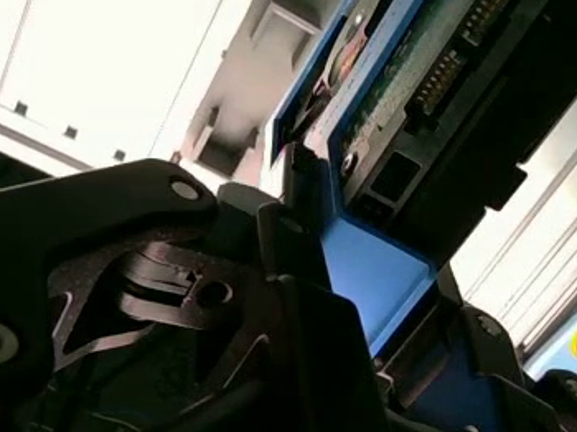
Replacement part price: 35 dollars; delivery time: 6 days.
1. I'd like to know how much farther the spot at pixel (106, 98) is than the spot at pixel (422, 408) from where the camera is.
379 mm
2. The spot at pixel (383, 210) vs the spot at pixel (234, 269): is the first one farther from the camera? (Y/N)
Y
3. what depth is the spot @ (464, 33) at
126 mm
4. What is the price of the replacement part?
The replacement part costs 35 dollars.
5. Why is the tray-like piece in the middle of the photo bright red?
It isn't red; the tray-like piece is blue.
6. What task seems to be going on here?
Handling or taking apart electronic hardware
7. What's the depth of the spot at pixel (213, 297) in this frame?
113 mm
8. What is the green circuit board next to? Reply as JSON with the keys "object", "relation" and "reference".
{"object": "green circuit board", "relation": "next to", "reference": "blue frame"}
